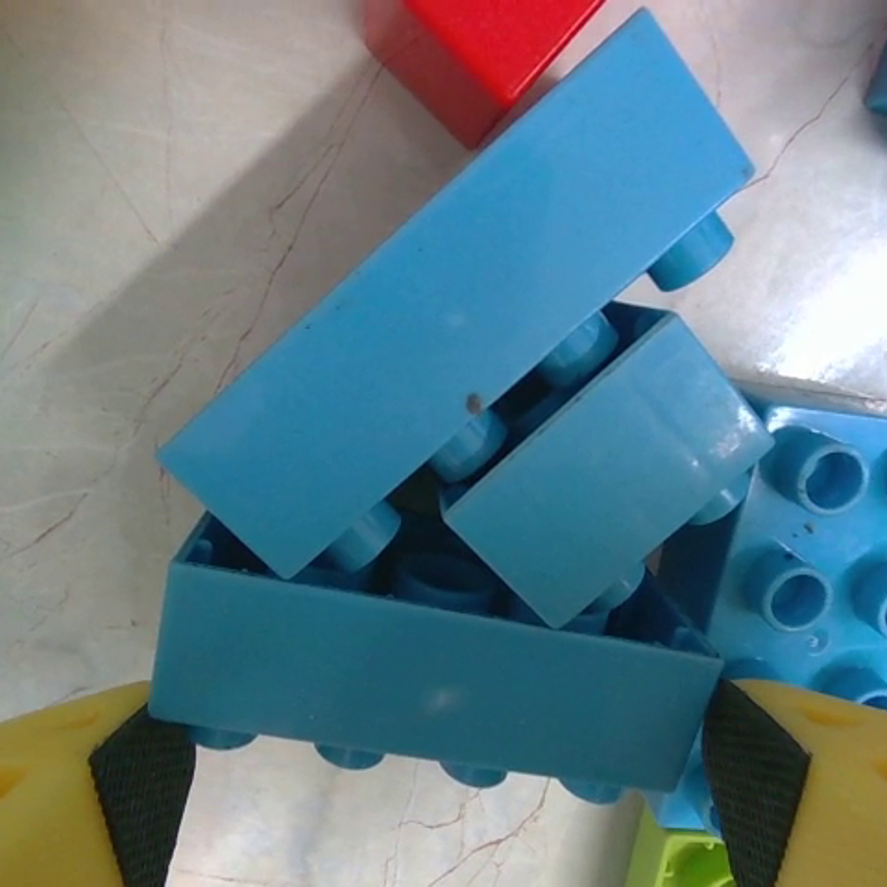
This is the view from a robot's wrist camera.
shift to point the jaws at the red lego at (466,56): 0.001m right; 0.075m up
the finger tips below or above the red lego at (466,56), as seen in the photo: below
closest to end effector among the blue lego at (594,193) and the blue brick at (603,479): the blue brick
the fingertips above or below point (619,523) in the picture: below
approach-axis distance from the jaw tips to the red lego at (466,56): 0.006m
